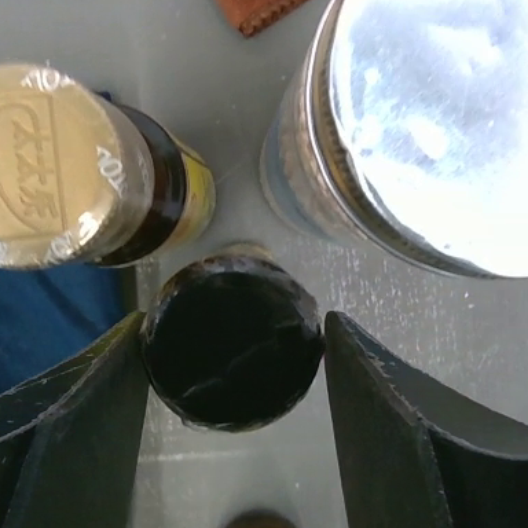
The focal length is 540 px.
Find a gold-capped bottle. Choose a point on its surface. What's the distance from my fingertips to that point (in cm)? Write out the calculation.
Where the fingertips would meet: at (237, 324), depth ≈ 14.9 cm
Gold-capped bottle: at (41, 173), depth ≈ 7.2 cm
Forward = object depth - fingertip depth = 7.2 - 14.9 = -7.7 cm
Right of the fingertips ≈ -2.4 cm
Down from the fingertips ≈ -3.0 cm
Distance = sqrt(forward^2 + right^2 + down^2) = sqrt((-7.7)^2 + (-2.4)^2 + (-3.0)^2) = 8.6 cm
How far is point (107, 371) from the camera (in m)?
0.100
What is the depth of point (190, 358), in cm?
12.0
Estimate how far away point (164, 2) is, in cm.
21.8
